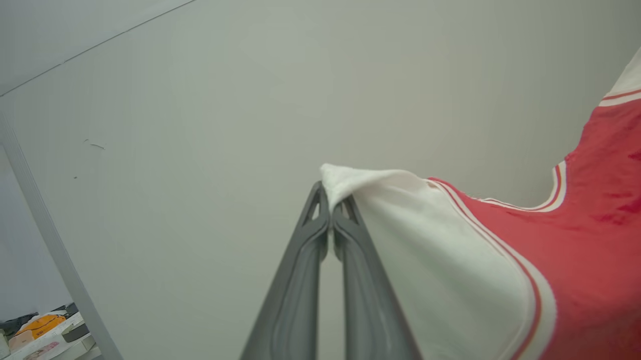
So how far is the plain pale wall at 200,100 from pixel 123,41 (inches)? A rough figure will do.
6in.
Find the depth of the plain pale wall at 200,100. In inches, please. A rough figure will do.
15in.
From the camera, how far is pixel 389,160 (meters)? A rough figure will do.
0.38m.
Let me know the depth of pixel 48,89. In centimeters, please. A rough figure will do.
37cm.
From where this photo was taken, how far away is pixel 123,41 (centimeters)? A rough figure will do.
38cm.
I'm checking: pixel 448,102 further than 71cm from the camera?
Nope.
